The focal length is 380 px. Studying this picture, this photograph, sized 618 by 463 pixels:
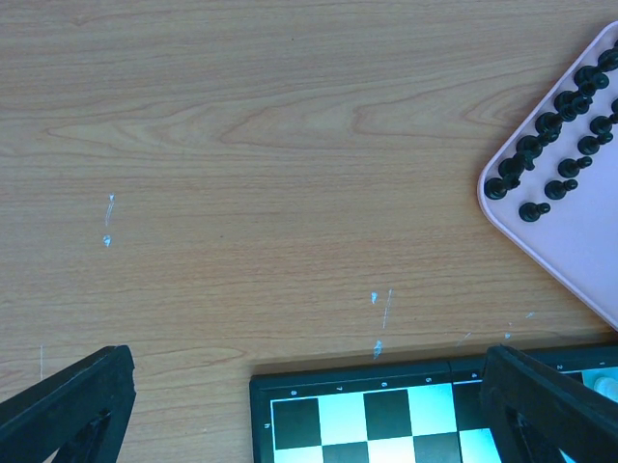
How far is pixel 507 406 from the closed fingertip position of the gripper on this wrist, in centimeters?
4.6

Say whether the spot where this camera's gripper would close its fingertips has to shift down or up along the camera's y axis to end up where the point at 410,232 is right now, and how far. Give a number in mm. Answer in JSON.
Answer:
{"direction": "up", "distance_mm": 35}

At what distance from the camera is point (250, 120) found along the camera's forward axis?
0.984ft

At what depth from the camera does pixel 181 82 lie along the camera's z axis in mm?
302

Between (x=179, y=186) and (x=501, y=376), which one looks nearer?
(x=501, y=376)

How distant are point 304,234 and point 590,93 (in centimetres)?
24.3

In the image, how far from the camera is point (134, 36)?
1.004 feet

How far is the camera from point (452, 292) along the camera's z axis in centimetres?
28.7

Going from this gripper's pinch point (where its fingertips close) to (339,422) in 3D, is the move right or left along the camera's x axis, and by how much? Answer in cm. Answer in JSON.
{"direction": "right", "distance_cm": 2.2}

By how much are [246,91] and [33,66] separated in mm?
172

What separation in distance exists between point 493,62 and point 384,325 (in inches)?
9.35

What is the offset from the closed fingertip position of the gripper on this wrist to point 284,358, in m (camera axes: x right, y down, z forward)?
(-0.016, 0.057, 0.181)

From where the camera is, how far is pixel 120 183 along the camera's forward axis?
0.289 meters

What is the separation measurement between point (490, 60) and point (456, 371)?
254 millimetres

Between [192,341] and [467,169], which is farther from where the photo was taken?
[467,169]

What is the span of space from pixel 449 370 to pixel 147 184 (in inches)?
10.31

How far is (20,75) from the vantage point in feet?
0.977

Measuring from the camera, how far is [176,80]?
30.2 centimetres

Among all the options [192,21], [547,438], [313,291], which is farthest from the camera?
[192,21]

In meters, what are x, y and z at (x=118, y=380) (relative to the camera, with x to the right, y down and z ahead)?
(-0.044, 0.034, 0.087)

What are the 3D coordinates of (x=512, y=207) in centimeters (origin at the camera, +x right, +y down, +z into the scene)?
(16.2, -2.0, 29.4)

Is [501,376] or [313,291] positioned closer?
[501,376]

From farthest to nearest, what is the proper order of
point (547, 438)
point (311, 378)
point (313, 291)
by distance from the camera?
point (313, 291) → point (311, 378) → point (547, 438)

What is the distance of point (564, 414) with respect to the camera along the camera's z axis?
66 mm

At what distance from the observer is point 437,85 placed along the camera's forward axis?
310mm

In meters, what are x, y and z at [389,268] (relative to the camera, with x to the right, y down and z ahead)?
(0.064, 0.027, 0.288)
